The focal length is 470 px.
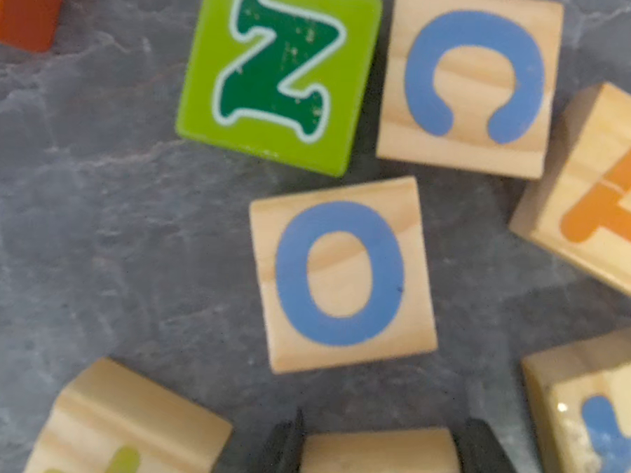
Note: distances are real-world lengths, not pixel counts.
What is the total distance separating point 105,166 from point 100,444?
0.05 m

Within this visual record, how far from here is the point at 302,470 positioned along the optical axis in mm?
89

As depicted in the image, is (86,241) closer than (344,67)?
No

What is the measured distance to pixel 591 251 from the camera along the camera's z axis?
0.08 meters

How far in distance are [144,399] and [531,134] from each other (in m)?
0.09

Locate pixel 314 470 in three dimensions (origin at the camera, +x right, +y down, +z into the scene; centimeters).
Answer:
(0.1, 3.8, 8.8)

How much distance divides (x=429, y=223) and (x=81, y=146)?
7.2 centimetres

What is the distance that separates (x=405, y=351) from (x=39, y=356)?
0.247 feet

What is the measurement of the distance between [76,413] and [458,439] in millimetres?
73

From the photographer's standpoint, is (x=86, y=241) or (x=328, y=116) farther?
(x=86, y=241)

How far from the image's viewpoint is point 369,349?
0.09 metres

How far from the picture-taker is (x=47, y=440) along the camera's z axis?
0.306 feet

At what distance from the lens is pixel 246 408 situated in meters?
0.10

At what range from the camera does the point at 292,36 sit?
0.07 metres

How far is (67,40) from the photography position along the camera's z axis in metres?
0.10

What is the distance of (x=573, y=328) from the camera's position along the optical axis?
9.6 cm

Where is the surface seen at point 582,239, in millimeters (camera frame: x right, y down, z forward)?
(48, 0, 81)

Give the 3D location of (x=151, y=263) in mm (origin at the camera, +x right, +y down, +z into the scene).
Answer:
(-33, 4, 102)

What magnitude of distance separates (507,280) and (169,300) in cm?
7.0

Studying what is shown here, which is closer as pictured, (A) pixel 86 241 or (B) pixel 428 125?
(B) pixel 428 125

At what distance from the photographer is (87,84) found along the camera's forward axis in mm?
98
